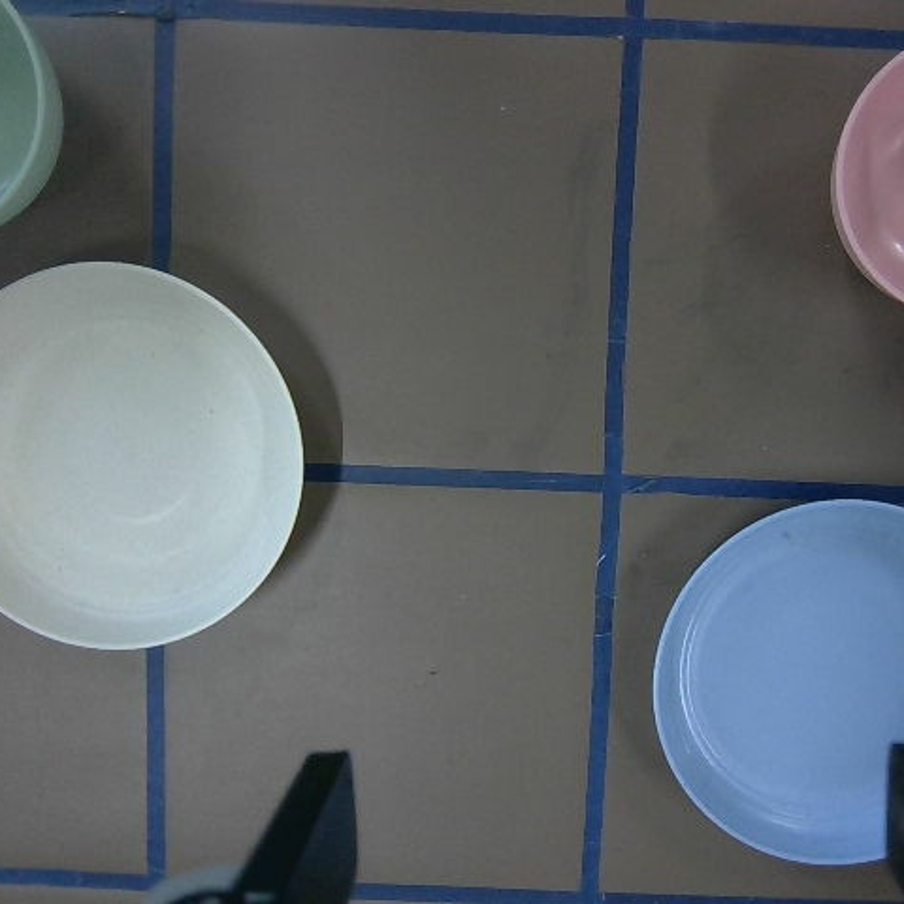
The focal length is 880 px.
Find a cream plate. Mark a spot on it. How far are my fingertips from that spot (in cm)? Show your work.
Where the fingertips would meet: pixel (614, 767), depth ~ 16.0 cm
Cream plate: pixel (119, 454), depth ~ 47.1 cm
Ahead = object depth - fingertip depth = 47.1 - 16.0 = 31.1 cm
Right of the fingertips ~ -24.3 cm
Down from the fingertips ~ -5.6 cm
Straight-line distance = sqrt(ahead**2 + right**2 + down**2) = sqrt(31.1**2 + (-24.3)**2 + (-5.6)**2) = 39.9 cm
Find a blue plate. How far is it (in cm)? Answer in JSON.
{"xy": [840, 680], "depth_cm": 48.8}
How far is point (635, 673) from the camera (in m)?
0.490
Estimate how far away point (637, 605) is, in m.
0.487
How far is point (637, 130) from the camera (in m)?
0.464
